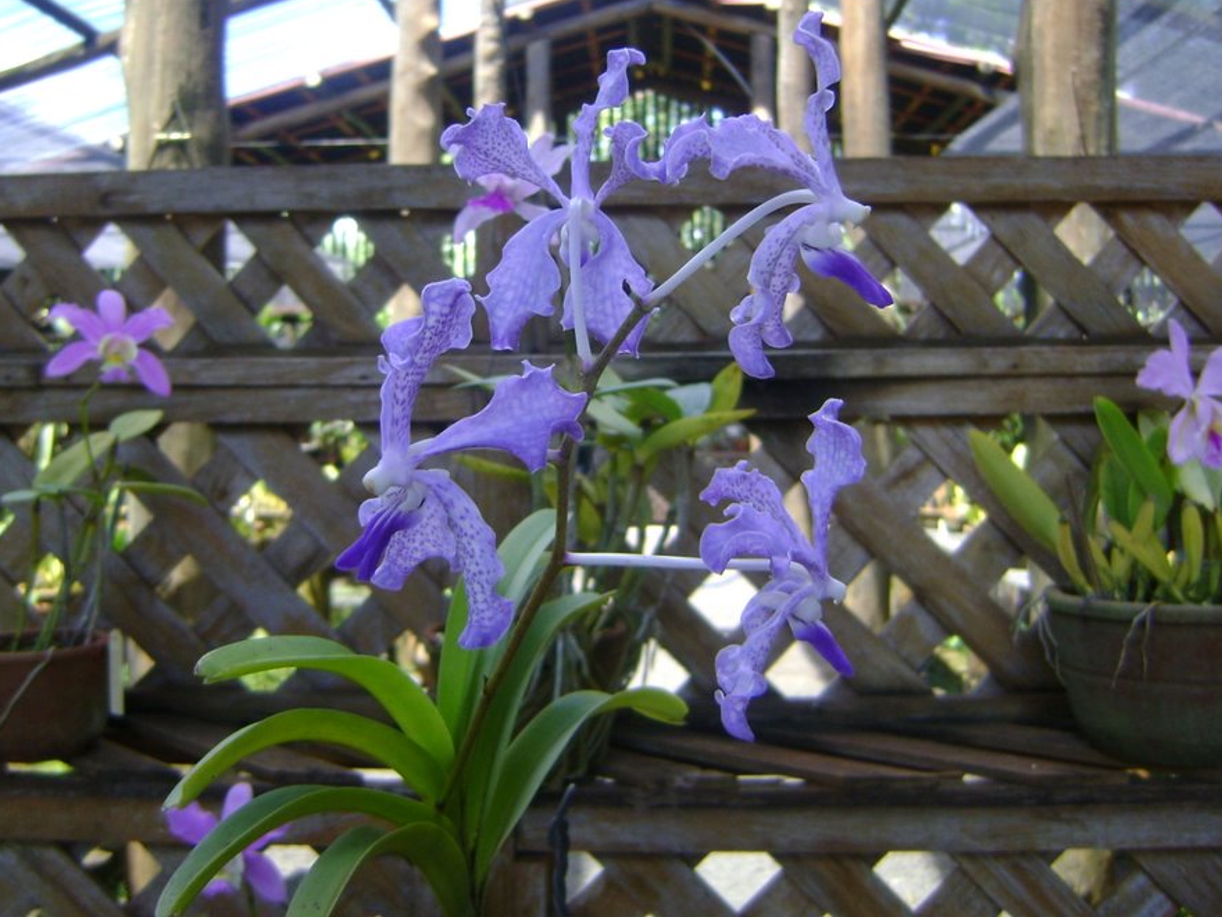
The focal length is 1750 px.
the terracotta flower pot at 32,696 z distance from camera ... 1.44 metres
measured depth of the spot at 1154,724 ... 1.39 metres
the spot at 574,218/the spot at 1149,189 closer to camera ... the spot at 574,218
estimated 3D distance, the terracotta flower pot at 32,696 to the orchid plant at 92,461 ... 0.20 metres
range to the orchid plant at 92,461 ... 1.48 metres
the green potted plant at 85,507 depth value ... 1.60 metres
